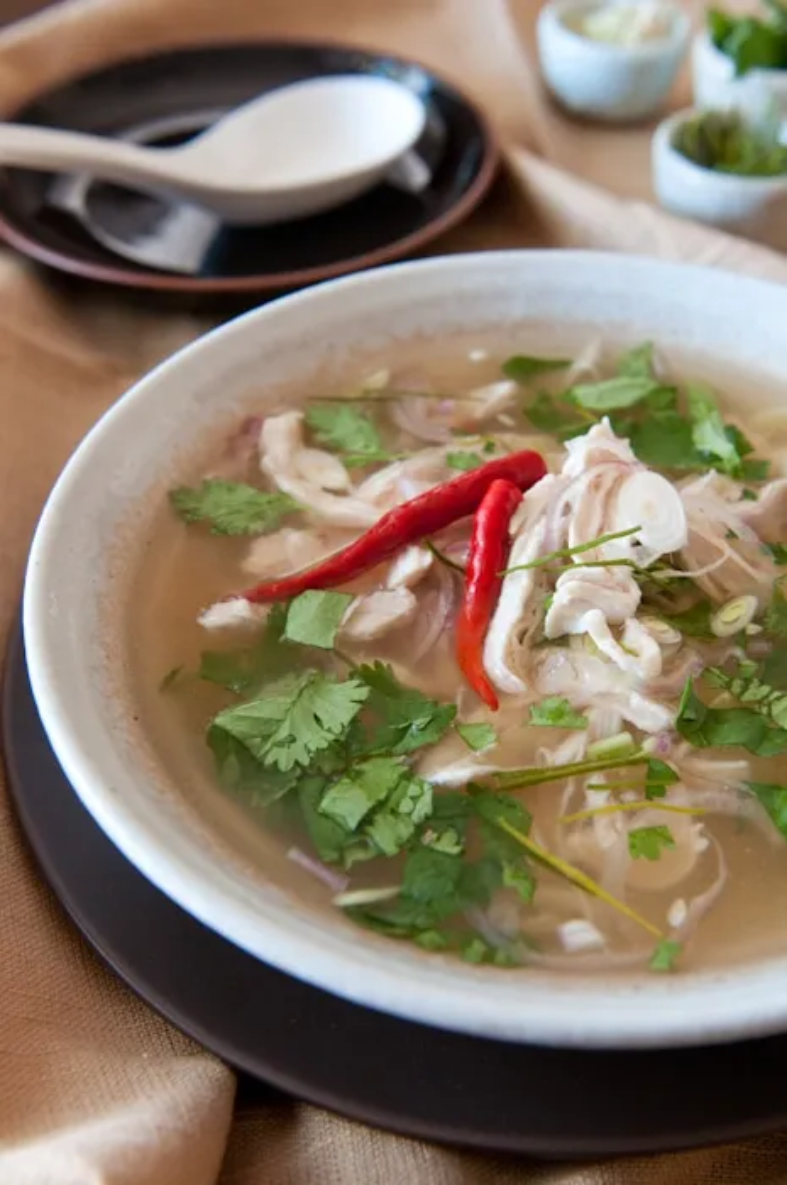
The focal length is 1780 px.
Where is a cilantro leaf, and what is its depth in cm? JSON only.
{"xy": [293, 718], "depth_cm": 33.2}
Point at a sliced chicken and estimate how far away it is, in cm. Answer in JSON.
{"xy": [518, 598], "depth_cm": 34.8}
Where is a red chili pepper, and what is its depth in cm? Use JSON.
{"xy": [405, 525], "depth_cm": 36.5}
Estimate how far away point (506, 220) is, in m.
0.488
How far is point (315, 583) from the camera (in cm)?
36.3
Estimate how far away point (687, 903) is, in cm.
31.7
